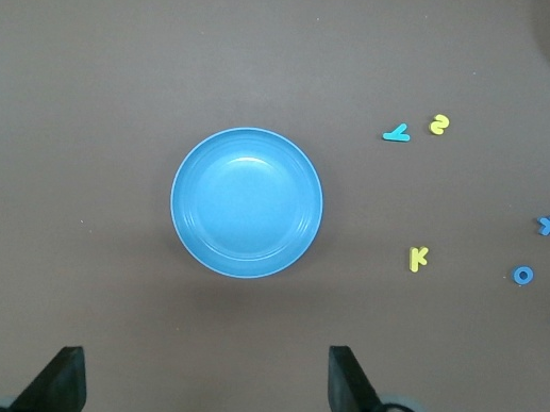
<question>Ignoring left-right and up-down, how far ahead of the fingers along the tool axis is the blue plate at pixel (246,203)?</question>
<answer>About 393 millimeters</answer>
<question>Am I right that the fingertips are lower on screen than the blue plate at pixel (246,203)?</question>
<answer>Yes</answer>
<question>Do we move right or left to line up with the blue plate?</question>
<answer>Right</answer>
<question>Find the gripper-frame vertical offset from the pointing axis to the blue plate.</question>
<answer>Up 22 millimeters</answer>
